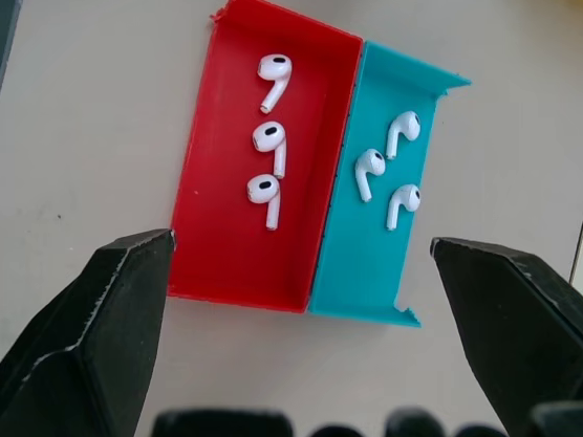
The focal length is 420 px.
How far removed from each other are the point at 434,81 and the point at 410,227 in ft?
0.290

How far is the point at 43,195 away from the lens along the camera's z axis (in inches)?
7.76

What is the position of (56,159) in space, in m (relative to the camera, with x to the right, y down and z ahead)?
(-0.115, -0.029, 0.198)

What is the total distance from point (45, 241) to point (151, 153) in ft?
0.222

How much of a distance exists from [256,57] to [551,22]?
22.3 cm

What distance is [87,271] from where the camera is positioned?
0.223 feet

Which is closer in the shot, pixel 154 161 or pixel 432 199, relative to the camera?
pixel 154 161

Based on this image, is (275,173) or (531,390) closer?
(531,390)

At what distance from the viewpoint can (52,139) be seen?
19.7 centimetres

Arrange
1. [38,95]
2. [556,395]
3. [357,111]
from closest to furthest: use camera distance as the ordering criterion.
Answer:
[556,395]
[38,95]
[357,111]

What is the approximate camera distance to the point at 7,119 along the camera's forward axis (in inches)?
7.48

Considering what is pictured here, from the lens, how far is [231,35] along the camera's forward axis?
21.8 centimetres

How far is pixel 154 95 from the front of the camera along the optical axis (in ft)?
0.692

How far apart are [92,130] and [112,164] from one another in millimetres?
19

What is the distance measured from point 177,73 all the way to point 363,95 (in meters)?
0.107

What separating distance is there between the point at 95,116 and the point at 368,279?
0.578 ft

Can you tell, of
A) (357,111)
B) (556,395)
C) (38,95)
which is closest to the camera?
(556,395)

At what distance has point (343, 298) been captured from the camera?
0.246m

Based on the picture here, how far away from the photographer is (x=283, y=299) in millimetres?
221

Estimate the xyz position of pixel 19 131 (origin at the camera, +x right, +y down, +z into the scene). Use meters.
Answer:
(-0.130, -0.042, 0.192)

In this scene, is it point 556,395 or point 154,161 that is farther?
point 154,161

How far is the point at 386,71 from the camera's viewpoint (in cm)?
24.2

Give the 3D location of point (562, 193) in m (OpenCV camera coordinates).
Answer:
(0.200, -0.019, 0.309)
